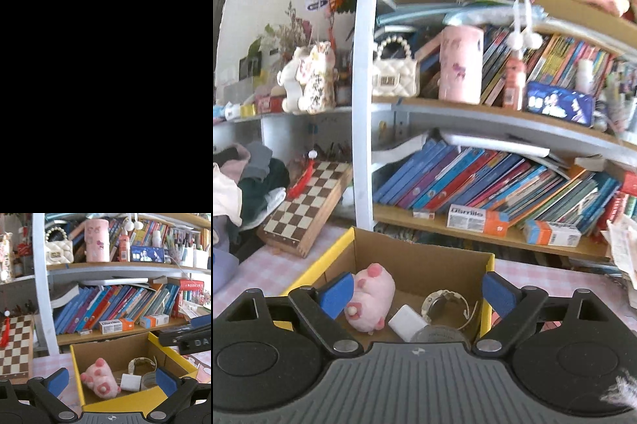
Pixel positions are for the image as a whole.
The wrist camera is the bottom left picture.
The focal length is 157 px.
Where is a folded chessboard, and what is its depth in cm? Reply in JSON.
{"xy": [12, 348], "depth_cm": 43.6}
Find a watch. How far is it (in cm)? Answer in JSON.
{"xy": [140, 365], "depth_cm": 47.2}
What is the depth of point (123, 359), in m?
0.467
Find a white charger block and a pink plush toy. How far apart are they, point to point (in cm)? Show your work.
White charger block: at (131, 383), depth: about 38.3 cm
Pink plush toy: at (100, 381), depth: about 35.5 cm
Difference in the image plane: about 7.9 cm
Depth difference = 38.3 - 35.5 = 2.8 cm
Distance = sqrt(difference in the image plane^2 + depth difference^2) = sqrt(7.9^2 + 2.8^2) = 8.4 cm
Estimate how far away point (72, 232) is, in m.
0.486
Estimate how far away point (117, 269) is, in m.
0.659
